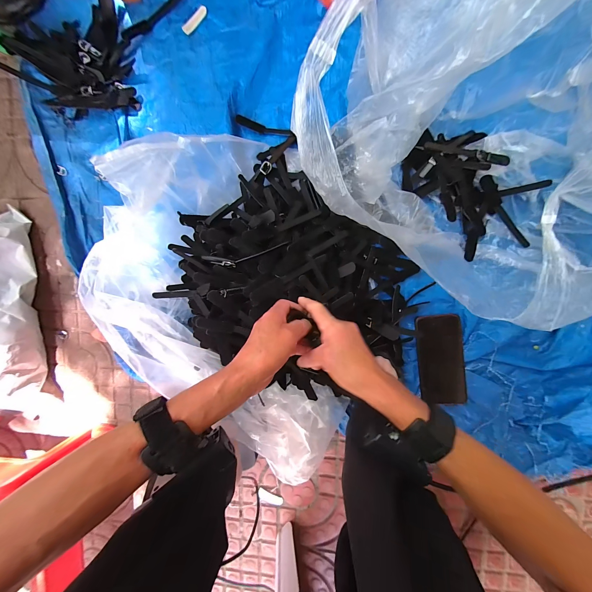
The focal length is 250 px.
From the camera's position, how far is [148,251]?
1.358 ft

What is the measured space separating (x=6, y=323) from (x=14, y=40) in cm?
56.7

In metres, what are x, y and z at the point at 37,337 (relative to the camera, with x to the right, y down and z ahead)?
(-0.539, 0.086, 0.526)

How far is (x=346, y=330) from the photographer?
283mm

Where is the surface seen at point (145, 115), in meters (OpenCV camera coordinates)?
(-0.299, -0.359, 0.502)

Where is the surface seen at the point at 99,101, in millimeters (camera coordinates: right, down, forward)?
(-382, -377, 491)

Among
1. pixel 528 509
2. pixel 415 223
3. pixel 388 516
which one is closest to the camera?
pixel 528 509

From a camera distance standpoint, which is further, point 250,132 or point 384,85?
point 250,132

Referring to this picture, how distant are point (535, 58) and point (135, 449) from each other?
0.549 m

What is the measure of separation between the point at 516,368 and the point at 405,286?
246mm

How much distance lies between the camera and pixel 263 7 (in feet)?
1.483

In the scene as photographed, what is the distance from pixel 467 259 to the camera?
42.6 centimetres

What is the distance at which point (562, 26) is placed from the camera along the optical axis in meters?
0.254

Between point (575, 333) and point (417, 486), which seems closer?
point (417, 486)

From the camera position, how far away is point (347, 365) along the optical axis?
0.882ft

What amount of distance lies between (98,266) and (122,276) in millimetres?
32

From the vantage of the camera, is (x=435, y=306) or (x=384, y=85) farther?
(x=435, y=306)

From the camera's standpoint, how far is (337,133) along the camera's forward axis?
1.210 ft

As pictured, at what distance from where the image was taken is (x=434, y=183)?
0.432 m

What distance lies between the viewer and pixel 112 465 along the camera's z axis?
177 mm

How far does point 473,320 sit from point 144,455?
51.5 cm

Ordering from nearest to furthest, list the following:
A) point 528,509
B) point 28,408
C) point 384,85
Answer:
point 528,509, point 384,85, point 28,408

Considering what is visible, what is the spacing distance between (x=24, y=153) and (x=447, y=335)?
92.6 cm
